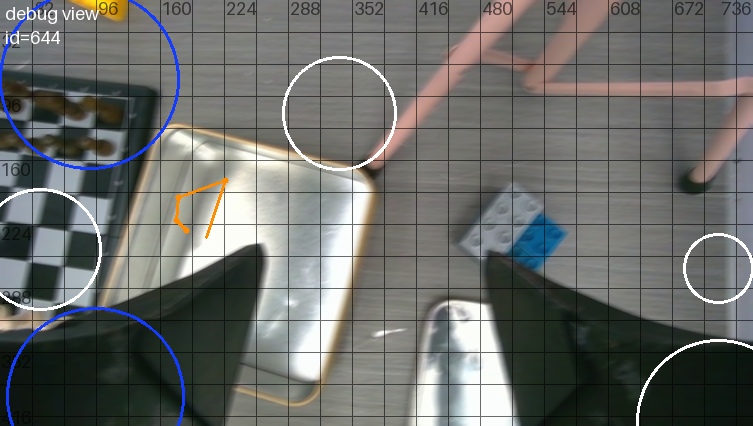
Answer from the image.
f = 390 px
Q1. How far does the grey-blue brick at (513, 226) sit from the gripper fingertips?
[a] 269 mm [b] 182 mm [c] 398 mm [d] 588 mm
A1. b

